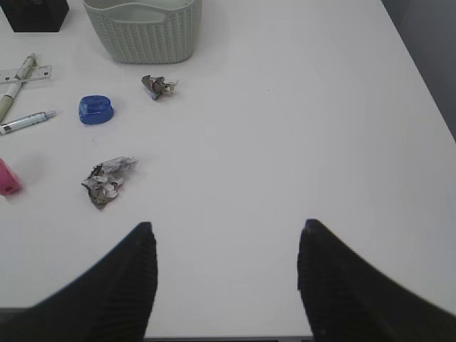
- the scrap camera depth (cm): 38.0
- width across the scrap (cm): 3.3
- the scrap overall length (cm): 5.7
